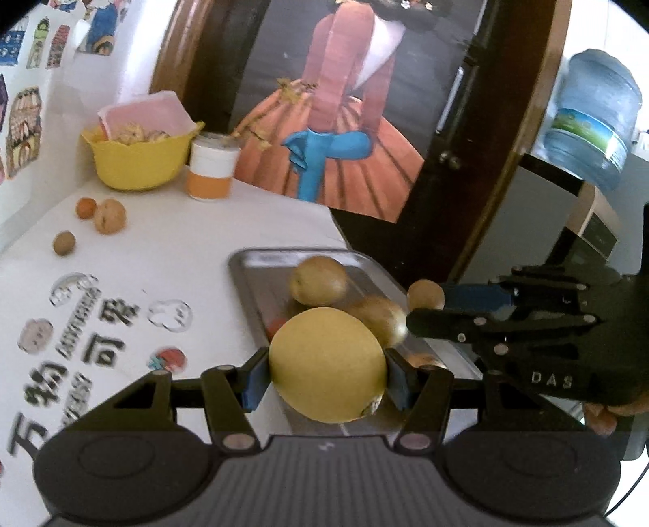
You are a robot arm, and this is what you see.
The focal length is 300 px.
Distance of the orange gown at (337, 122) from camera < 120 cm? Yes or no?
yes
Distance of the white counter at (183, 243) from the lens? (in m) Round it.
Around 0.34 m.
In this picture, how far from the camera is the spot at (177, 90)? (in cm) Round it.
It's about 44 cm away.
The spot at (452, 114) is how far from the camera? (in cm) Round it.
Estimated at 79 cm.
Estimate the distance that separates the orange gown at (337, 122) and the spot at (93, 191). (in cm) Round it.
About 63 cm apart.
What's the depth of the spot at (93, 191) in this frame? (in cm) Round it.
It's about 37 cm away.
